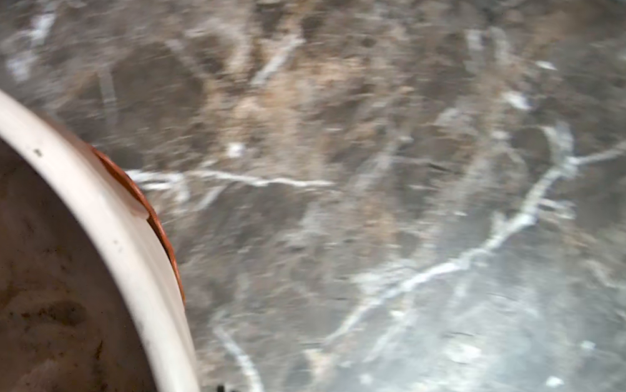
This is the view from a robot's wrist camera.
Estimate the distance from the camera to the spot at (467, 261). Measure in centimetres. Leave out the unit.
29
Checking: how far is the spot at (324, 382) from my camera right now, in centimetres? Leave out the unit.
26
Can you estimate how far the spot at (540, 11) is from the spot at (226, 379), in centimetres? Leave out the unit.
30
Of the spot at (156, 69) and the spot at (540, 11), which lies nearer to the camera?
spot at (156, 69)
quick q: the spot at (381, 371) under 10 centimetres from the cam?
No.
Where along the depth axis is the spot at (220, 273), counting from the camera, in centimetres? Leave out the unit.
25
Where along the depth axis is the spot at (226, 379), counting from the camera, in centimetres? Leave out the unit.
24
How far apart are the spot at (381, 371) and the spot at (324, 382) in real space, point to point, in centimetres? Leave out the unit.
3
